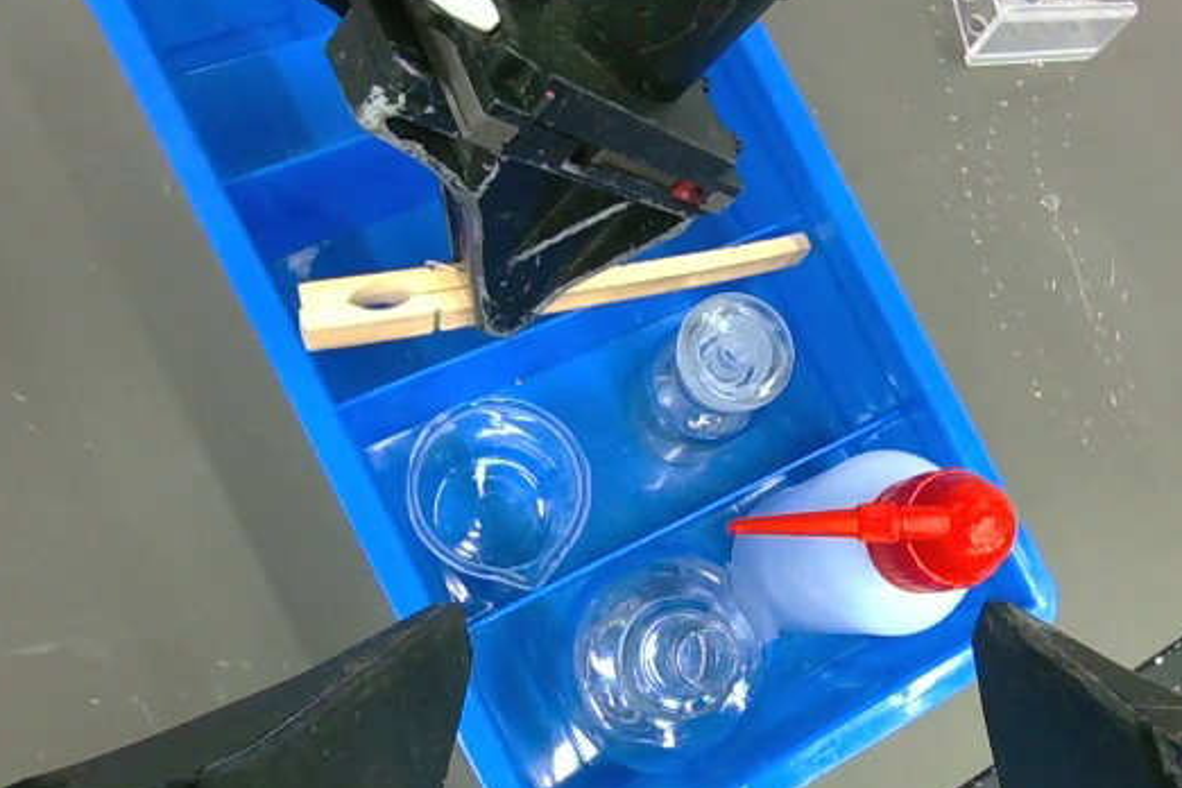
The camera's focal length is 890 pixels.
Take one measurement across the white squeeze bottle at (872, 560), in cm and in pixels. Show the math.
Real size ≈ 5.6 cm
Opposite edges: (871, 454), (874, 635)
Apparent size = √((874 − 871)² + (635 − 454)²) = 181 px
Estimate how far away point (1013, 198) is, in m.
0.430
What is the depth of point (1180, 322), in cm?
44.4
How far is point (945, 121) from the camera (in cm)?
42.7
